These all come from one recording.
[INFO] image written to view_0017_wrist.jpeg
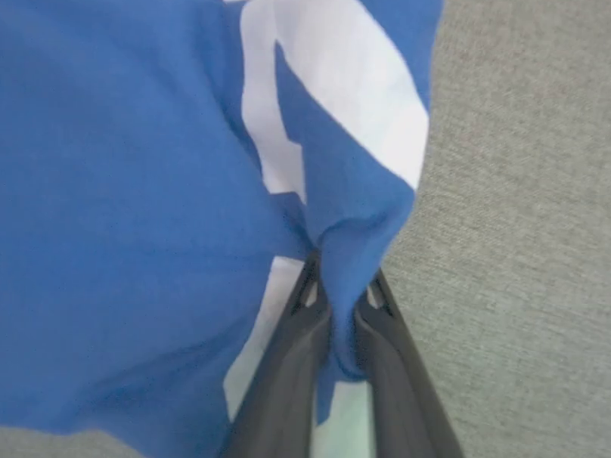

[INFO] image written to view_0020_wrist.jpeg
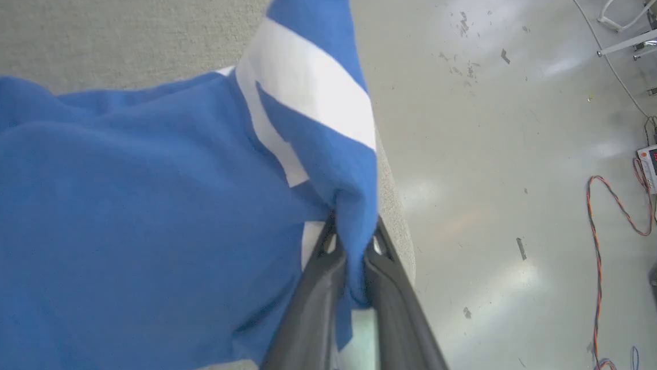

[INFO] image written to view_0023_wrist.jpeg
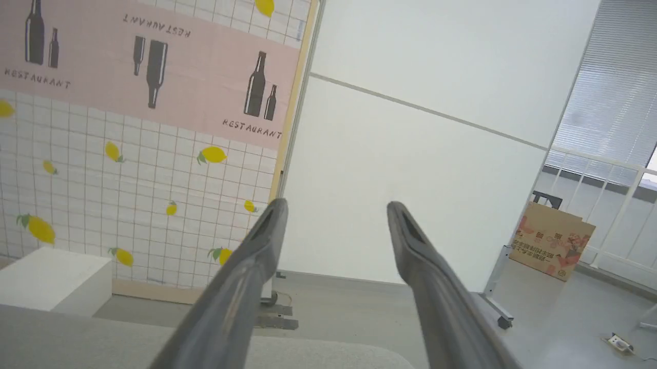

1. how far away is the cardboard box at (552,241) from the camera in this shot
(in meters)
1.861 m.
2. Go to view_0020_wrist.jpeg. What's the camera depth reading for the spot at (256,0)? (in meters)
0.226 m.
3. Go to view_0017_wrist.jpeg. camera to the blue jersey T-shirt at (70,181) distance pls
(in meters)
0.112 m.
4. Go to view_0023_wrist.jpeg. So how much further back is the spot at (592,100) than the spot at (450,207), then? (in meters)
0.876 m.
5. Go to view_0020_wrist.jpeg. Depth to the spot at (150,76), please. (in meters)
0.184 m.
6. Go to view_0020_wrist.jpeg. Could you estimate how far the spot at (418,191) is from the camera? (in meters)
0.763 m.
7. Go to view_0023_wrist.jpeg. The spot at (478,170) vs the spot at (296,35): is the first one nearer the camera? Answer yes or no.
No.
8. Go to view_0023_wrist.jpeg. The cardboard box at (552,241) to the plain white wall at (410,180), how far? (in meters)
1.614 m.
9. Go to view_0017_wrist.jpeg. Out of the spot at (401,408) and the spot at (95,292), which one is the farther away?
The spot at (95,292).
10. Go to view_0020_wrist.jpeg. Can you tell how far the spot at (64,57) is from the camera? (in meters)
0.165 m.
